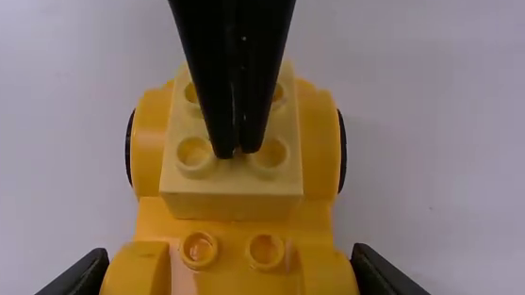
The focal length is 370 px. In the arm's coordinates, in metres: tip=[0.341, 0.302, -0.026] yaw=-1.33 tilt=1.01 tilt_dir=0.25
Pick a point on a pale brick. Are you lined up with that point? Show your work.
Pale brick: pixel (232, 185)
Where the gripper would land if it went straight down: (231, 269)
Gap right in the image ≈ 0.001 m
Gap up in the image ≈ 0.013 m
Image right, in the arm's axes = (cos(yaw), sin(yaw)) = (cos(-1.33), sin(-1.33)) = (0.238, -0.971)
Image up, in the arm's axes = (-sin(yaw), cos(yaw)) = (0.971, 0.238)
Move = gap right × image right + gap up × image up = 0.001 × (0.238, -0.971) + 0.013 × (0.971, 0.238) = (0.013, 0.002) m
Goal = tip + move = (0.341, 0.302) + (0.013, 0.002) = (0.354, 0.304) m
Distance to move = √(0.013² + 0.002²) = 0.013 m
Lined up (within 0.02 m)? 0.013 < 0.02, so yes
